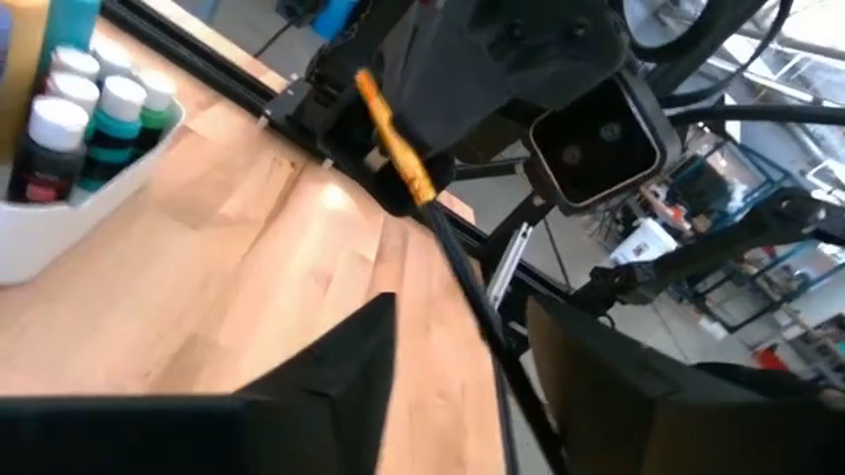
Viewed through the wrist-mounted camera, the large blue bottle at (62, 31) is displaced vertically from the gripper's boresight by nine centimetres up.
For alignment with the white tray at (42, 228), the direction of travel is left.
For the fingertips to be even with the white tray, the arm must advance fifteen centimetres.
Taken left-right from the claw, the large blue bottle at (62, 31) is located twenty-seven centimetres to the left.
